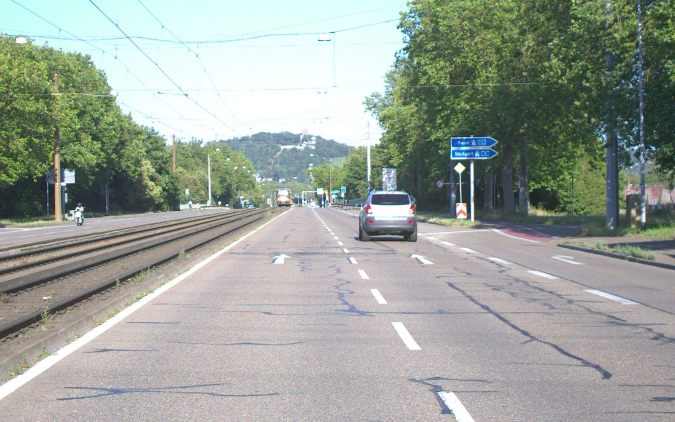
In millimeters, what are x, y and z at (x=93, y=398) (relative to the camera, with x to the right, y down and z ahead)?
(-1811, 1383, 10355)

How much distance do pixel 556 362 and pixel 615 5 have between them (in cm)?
3858

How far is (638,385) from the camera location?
1135 centimetres

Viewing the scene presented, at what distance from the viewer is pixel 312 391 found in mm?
10927

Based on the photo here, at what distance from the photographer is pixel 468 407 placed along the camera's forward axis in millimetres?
10046

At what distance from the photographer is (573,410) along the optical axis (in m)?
10.0

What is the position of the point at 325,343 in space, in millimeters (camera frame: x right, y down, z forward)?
(-119, 1365, 14525)

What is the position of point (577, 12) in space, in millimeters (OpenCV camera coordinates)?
(10492, -8654, 61476)

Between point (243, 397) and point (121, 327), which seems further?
point (121, 327)

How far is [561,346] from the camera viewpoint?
14141 mm

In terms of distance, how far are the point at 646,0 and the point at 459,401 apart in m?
41.7

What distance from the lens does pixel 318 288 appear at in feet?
74.6

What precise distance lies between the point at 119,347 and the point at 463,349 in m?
3.42

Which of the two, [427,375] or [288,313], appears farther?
[288,313]

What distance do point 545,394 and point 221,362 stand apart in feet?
10.7

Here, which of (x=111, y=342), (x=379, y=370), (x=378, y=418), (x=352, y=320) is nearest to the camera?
(x=378, y=418)

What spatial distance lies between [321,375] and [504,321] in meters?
5.64

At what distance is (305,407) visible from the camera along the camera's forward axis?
33.0ft

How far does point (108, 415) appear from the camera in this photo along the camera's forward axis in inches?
377

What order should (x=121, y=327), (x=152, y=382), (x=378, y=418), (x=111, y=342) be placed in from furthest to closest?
(x=121, y=327)
(x=111, y=342)
(x=152, y=382)
(x=378, y=418)

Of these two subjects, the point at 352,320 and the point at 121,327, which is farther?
the point at 352,320

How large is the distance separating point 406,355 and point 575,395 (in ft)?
9.57

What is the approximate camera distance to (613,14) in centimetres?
5035
